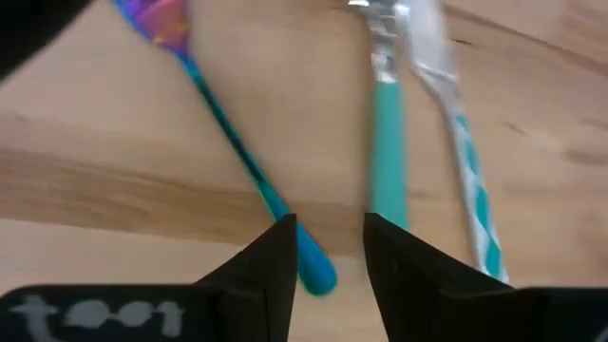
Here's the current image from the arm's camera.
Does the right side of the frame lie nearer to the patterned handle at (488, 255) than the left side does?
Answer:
yes
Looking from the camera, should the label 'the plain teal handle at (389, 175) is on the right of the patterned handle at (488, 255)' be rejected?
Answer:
yes
